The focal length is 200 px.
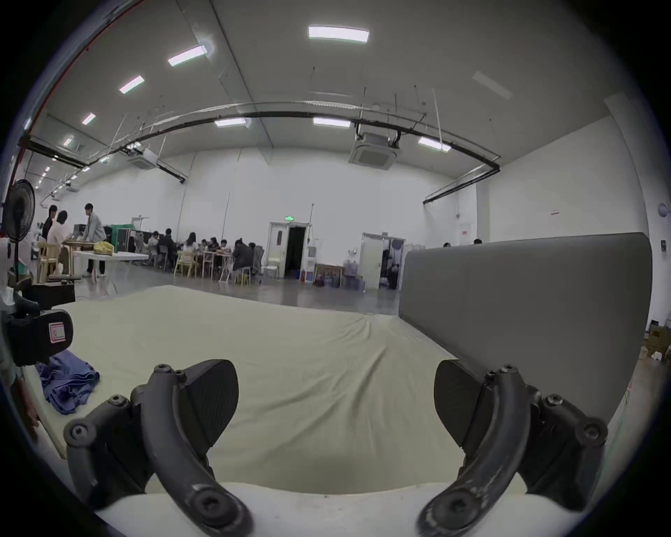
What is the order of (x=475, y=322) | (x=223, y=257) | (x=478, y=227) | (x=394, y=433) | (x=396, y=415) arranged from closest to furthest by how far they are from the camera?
(x=394, y=433)
(x=396, y=415)
(x=475, y=322)
(x=223, y=257)
(x=478, y=227)

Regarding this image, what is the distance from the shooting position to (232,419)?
310 millimetres

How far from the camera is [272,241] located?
7204 mm

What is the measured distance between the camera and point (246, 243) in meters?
7.04

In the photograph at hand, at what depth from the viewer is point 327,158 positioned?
712.1 cm

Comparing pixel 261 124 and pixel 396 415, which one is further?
pixel 261 124

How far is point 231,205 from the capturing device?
691.7cm

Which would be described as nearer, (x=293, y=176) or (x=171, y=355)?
(x=171, y=355)

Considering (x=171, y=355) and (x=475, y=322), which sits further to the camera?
(x=475, y=322)

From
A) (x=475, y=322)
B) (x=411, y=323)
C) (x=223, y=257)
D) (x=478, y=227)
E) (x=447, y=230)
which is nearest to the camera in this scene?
(x=475, y=322)

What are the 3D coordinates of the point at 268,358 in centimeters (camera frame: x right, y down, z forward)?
(-23.6, 31.5, 62.8)

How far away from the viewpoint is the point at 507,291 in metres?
0.51

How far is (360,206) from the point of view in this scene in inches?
288.03

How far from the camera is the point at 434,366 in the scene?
0.65 meters

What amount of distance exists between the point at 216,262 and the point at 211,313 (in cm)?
510.9

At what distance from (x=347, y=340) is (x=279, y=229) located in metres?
6.90

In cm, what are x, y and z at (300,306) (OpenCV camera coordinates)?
(-65.7, 70.1, 364.2)

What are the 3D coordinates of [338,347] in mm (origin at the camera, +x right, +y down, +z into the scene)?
(13, 338, 811)

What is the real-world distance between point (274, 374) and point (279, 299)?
3558 millimetres

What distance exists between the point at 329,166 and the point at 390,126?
4318mm

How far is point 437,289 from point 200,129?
28.863ft

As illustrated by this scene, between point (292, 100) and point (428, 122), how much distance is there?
3925 millimetres

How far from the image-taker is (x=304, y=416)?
0.37 metres
